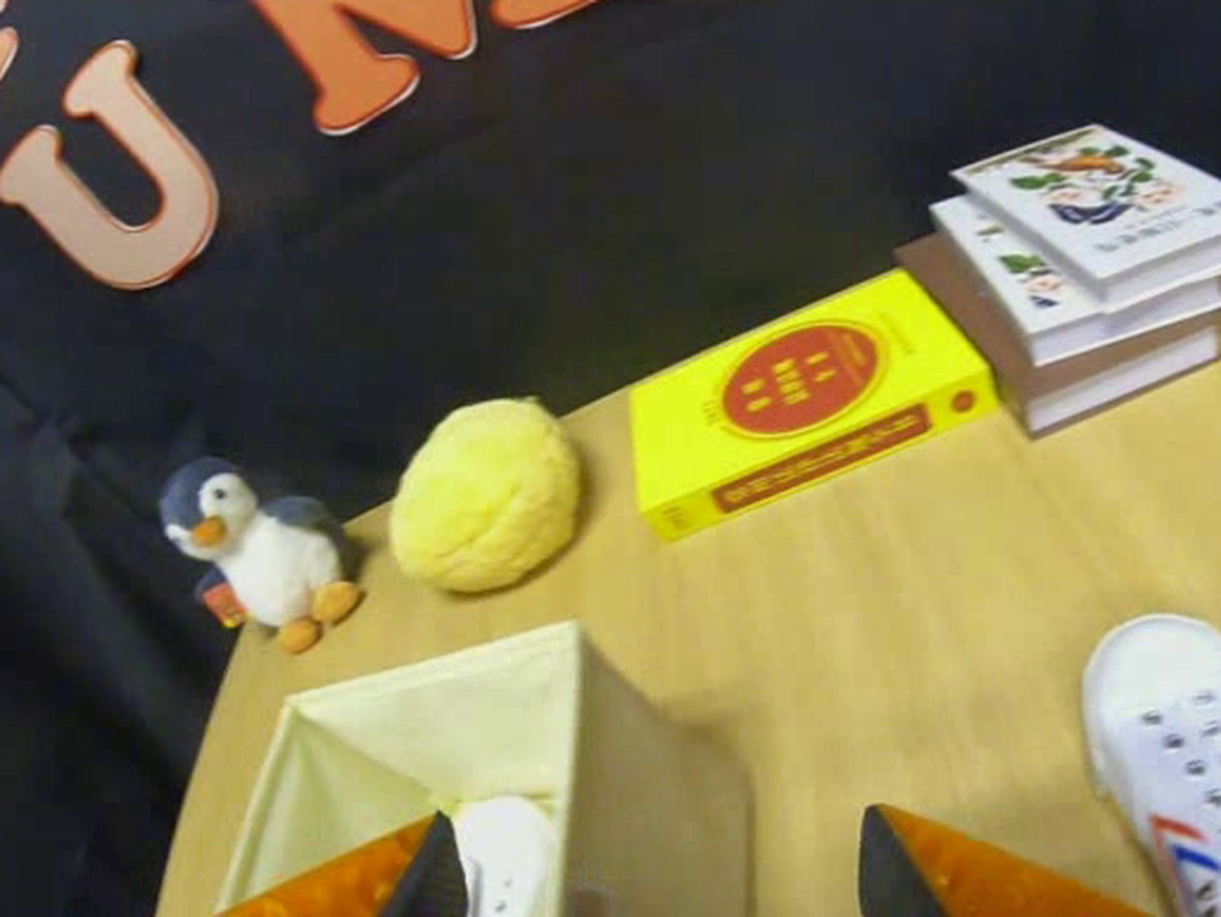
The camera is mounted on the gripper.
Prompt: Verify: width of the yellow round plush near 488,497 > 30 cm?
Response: No.

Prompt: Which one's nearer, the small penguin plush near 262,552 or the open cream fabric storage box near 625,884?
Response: The open cream fabric storage box.

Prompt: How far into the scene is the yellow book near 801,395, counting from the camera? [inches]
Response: Approximately 21.8 in.

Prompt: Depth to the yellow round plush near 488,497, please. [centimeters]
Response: Approximately 56.8 cm.

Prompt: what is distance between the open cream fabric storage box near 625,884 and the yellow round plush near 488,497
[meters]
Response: Approximately 0.378 m.

